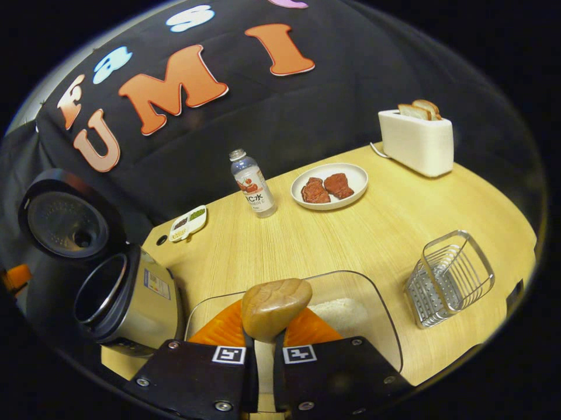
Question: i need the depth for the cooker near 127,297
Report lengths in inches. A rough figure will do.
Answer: It's roughly 7 inches from the lens.

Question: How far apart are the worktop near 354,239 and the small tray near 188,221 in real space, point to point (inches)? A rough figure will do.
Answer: The distance is about 23 inches.

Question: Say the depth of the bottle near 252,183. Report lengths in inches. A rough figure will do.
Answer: I'd estimate 17 inches.

